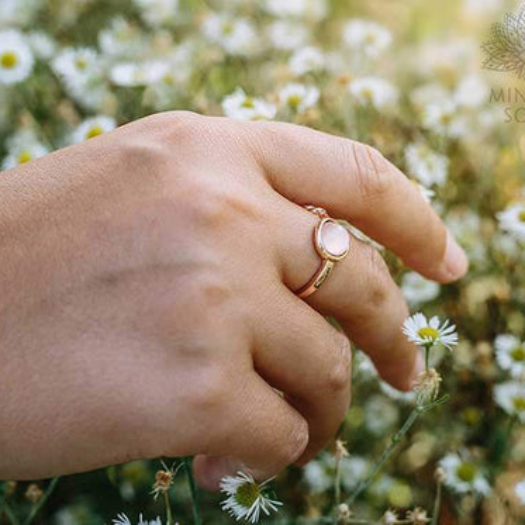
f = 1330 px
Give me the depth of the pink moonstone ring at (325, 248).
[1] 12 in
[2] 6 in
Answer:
[1]
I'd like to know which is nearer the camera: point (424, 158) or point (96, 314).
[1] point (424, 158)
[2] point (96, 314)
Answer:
[2]
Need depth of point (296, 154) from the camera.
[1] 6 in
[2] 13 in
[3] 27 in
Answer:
[2]
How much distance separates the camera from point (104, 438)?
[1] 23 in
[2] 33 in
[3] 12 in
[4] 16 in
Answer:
[3]
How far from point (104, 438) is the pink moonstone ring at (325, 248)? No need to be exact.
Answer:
3 in
